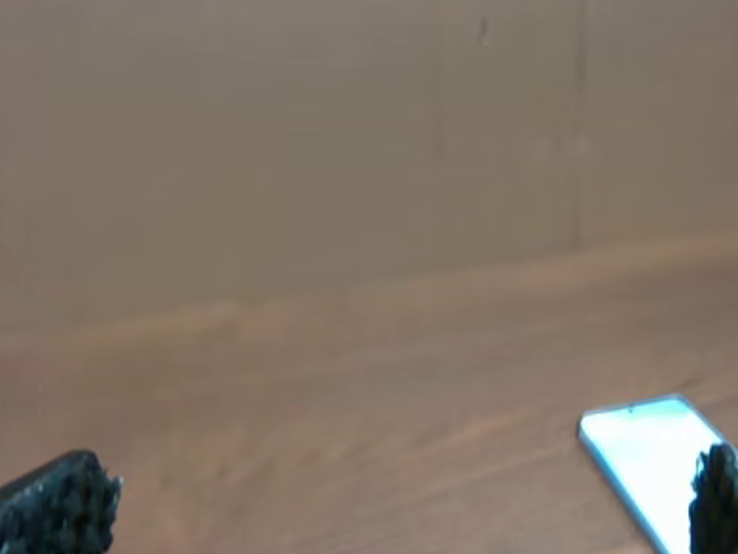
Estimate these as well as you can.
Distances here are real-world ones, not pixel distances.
Q1. Can you measure the point at 194,99 to the point at 534,262? Round it. Tell me briefly.
A1. Somewhere around 37 cm.

Q2. Can you measure the point at 725,325 to the point at 647,230? Round it. Tell me briefly.
A2. Somewhere around 20 cm.

Q3. Can you measure the point at 433,183 to the point at 583,243? Round it. Tell me briefly.
A3. Somewhere around 18 cm.

Q4. depth from camera for the point at 357,84
Round it. Tell me briefly.
A4. Roughly 57 cm from the viewpoint.

Q5. What distance separates the point at 433,183 from the camera? Round it. Answer in a sentence.
A5. I'd say 62 cm.

Q6. I'd like the distance from the camera to the point at 647,230. Round it. Tell me briefly.
A6. About 67 cm from the camera.

Q7. What distance separates the point at 725,325 from the camera? Round it. Answer in a sentence.
A7. It's 49 cm away.

Q8. How far away from the viewer does the point at 534,262 sit? Round it. Answer in a sentence.
A8. It's roughly 64 cm from the lens.

